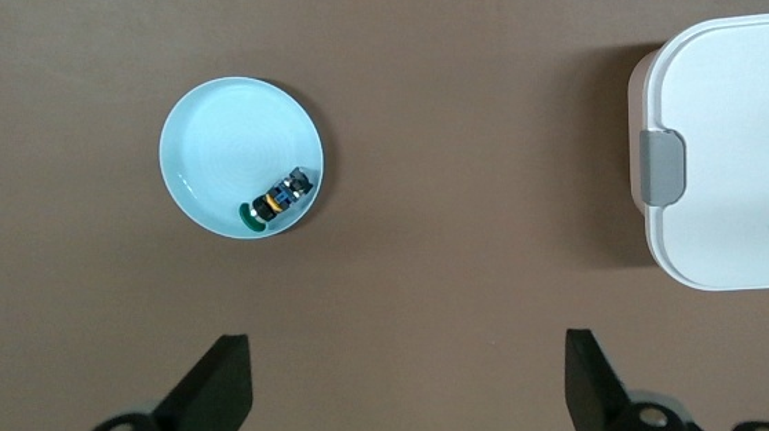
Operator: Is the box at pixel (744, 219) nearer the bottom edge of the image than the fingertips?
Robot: No
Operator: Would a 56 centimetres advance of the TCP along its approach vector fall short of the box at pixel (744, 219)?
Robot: No
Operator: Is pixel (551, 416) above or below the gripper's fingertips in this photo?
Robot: Below
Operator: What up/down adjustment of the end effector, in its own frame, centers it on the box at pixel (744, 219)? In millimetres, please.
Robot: Down: 29 millimetres
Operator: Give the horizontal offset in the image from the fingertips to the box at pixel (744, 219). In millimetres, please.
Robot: Right: 264 millimetres
